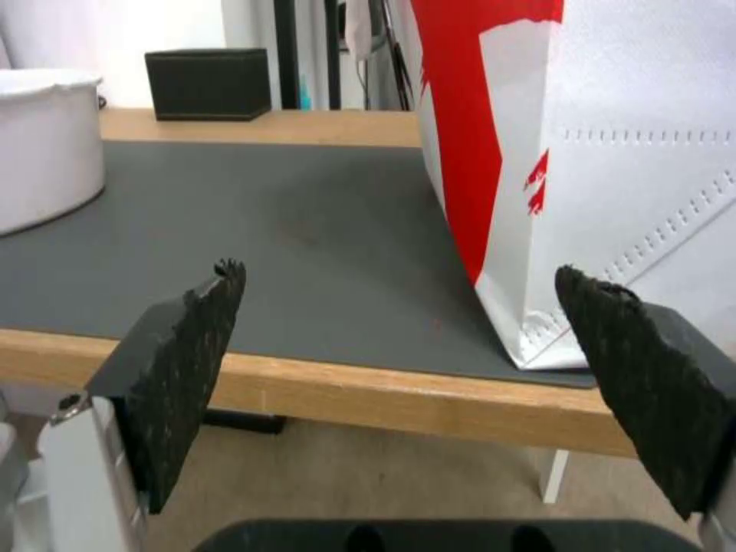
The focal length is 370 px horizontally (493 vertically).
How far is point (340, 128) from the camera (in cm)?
69.1
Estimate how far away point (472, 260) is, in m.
0.238
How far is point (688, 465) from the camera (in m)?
0.078
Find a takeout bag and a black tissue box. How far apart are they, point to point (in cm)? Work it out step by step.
Takeout bag: at (579, 117), depth ≈ 17.8 cm
Black tissue box: at (198, 85), depth ≈ 71.7 cm
Offset across the image ≈ 48.9 cm
Depth offset = 71.7 - 17.8 = 53.9 cm
Straight-line distance = sqrt(offset across the image^2 + depth offset^2) = sqrt(48.9^2 + 53.9^2) = 72.8 cm
